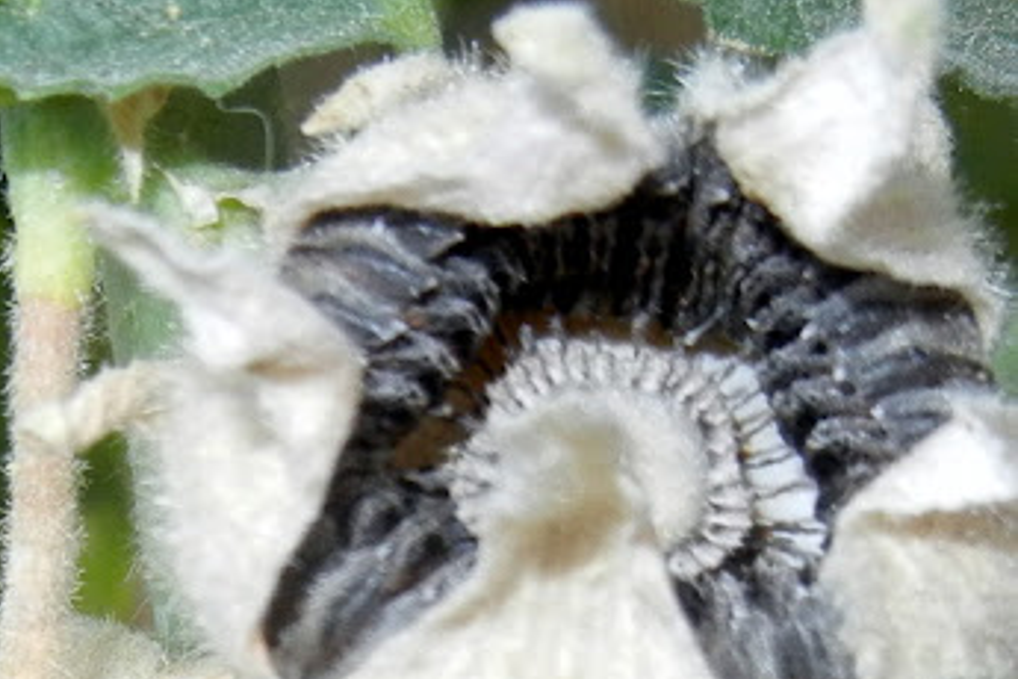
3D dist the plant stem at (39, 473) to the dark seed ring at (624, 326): 18 mm
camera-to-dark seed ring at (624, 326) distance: 109 mm
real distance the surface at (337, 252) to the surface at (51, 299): 13 mm
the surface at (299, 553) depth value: 101 mm
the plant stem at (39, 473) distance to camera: 113 mm
